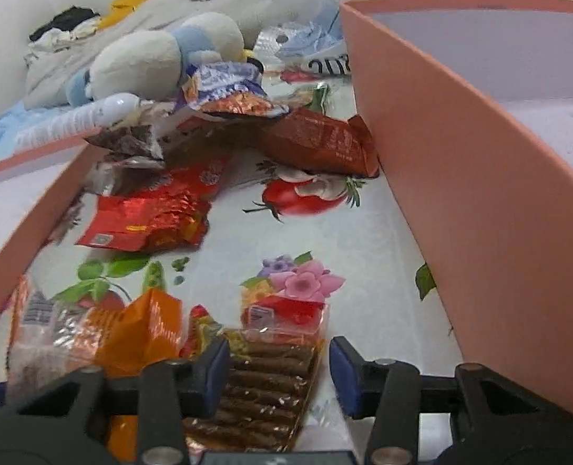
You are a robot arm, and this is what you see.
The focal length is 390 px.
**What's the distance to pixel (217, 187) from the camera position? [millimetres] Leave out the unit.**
315

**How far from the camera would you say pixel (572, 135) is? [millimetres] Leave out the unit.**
287

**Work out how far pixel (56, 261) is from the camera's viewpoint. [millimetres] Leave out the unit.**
293

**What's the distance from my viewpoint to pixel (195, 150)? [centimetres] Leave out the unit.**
35.3

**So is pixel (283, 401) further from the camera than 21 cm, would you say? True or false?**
false

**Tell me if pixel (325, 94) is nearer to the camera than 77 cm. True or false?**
true

